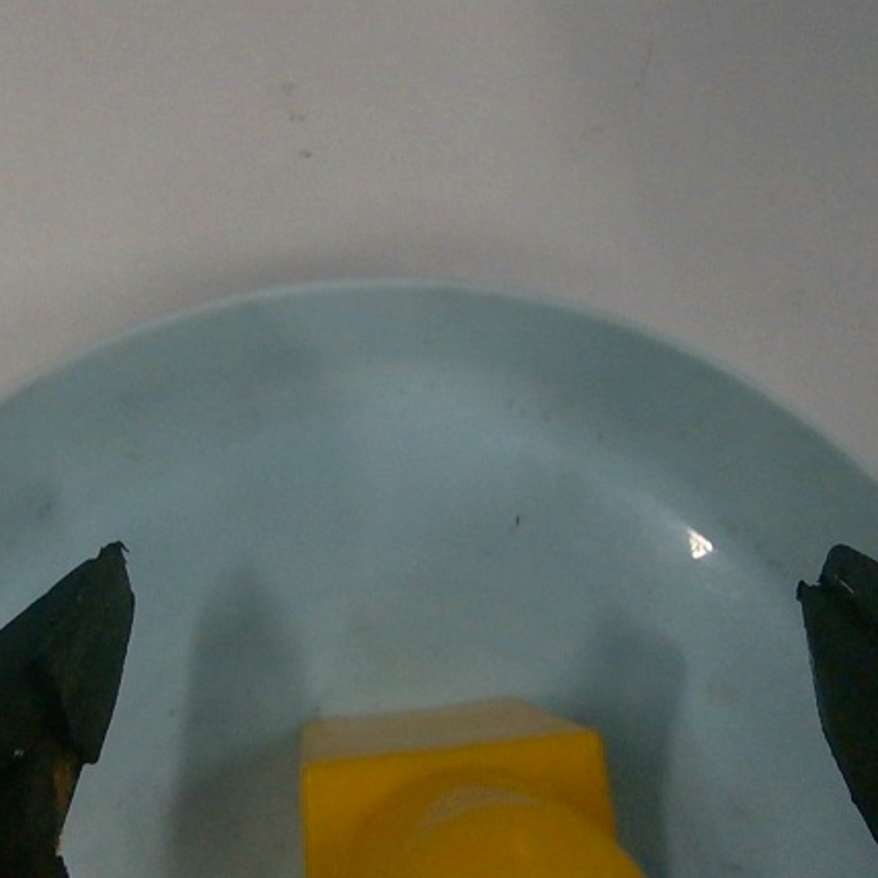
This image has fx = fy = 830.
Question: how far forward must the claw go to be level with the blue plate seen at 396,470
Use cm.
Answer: I'd say 3.1 cm.

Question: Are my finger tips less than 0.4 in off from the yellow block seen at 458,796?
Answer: no

